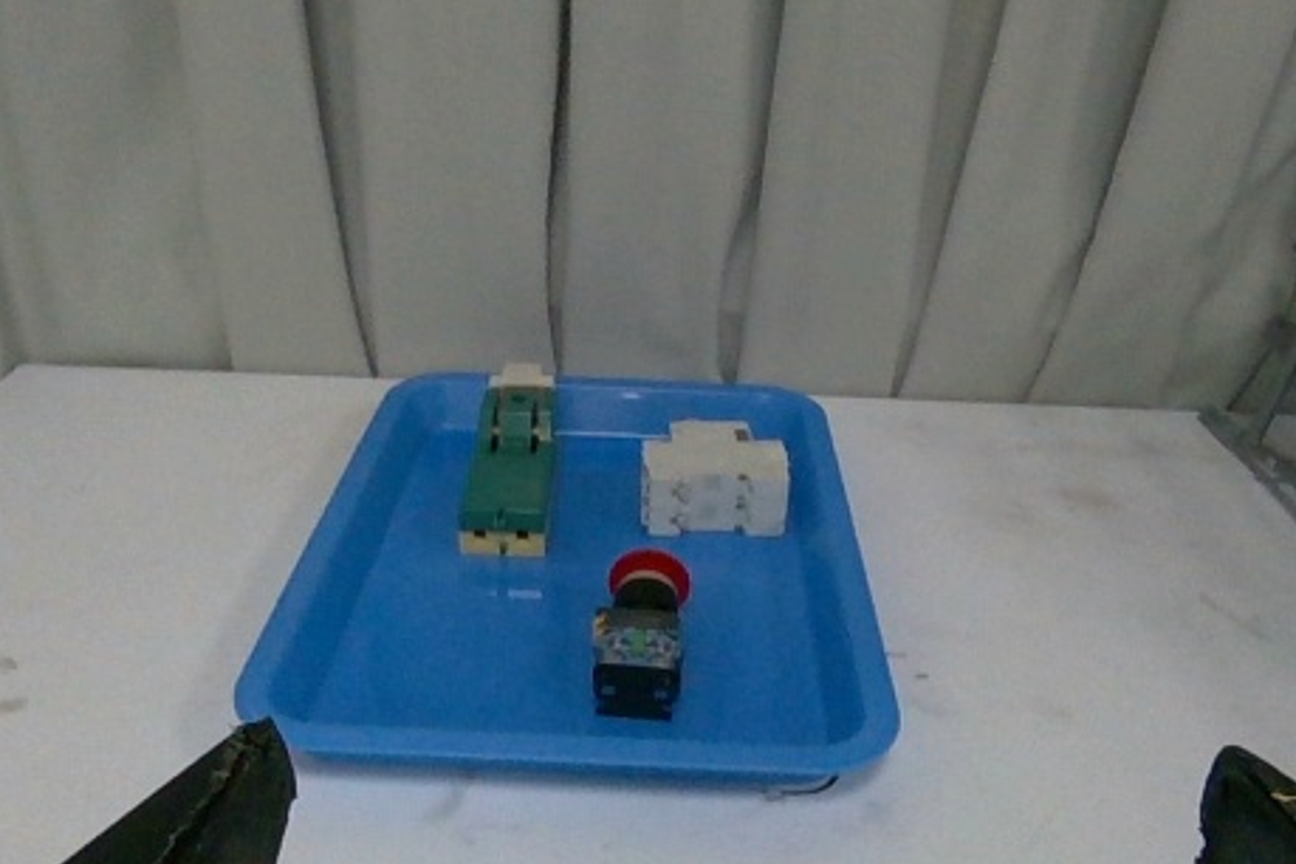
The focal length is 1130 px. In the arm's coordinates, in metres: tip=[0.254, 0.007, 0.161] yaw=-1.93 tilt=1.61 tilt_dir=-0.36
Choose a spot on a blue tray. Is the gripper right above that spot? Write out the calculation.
Blue tray: at (405, 684)
Where the gripper would land: below the image
Gap right in the image ~ -0.097 m
Gap up in the image ~ 0.323 m
Image right, in the arm's axes = (cos(yaw), sin(yaw)) = (cos(-1.93), sin(-1.93)) = (-0.352, -0.936)
Image up, in the arm's axes = (-sin(yaw), cos(yaw)) = (0.936, -0.352)
Move = gap right * image right + gap up * image up = -0.097 * (-0.352, -0.936) + 0.323 * (0.936, -0.352) = (0.336, -0.023) m
Goal = tip + move = (0.254, 0.007) + (0.336, -0.023) = (0.590, -0.016) m
Distance to move = sqrt(0.336**2 + (-0.023)**2) = 0.337 m
Lined up (within 0.02 m)? 0.337 >= 0.02, so no
